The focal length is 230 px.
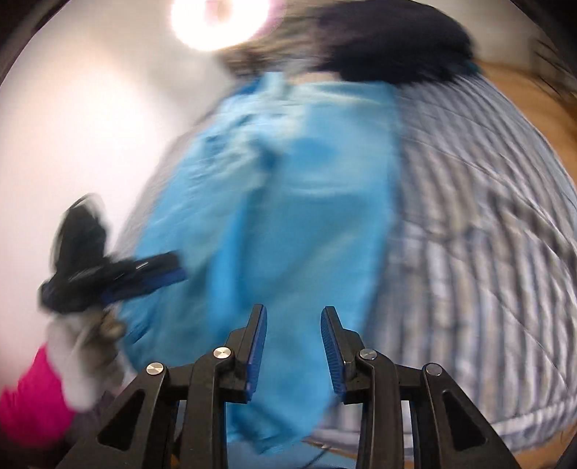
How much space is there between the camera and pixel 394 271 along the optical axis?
16.4 cm

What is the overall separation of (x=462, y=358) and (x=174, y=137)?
42.90 inches

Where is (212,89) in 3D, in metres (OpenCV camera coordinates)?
(-0.423, -0.829, 1.032)

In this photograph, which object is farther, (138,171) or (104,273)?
(138,171)

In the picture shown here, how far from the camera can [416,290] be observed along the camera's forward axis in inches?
5.79

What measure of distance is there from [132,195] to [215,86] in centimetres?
82.3

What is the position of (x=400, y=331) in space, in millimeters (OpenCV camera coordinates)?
(81, 68, 136)

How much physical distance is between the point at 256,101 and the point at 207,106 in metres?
0.698

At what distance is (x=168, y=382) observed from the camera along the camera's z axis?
61 mm

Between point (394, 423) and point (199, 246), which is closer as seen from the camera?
point (394, 423)

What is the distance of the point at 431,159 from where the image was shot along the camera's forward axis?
20.1 centimetres

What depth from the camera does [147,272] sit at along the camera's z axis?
0.696 feet

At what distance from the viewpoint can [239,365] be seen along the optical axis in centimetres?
7.3

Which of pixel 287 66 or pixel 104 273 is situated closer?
pixel 104 273

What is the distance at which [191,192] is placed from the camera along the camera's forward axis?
0.397 metres

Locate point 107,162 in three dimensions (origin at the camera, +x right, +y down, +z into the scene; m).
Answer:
(-0.633, -0.268, 0.573)

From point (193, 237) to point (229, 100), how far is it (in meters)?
0.531

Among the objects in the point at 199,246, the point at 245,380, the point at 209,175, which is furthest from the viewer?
the point at 209,175

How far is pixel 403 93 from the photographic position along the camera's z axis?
29.2cm

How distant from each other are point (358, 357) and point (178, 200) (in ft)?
1.430

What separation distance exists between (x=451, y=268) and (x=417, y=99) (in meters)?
0.284

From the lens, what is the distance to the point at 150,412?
1.61 inches

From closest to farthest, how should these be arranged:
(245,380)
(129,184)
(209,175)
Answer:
(245,380) < (209,175) < (129,184)
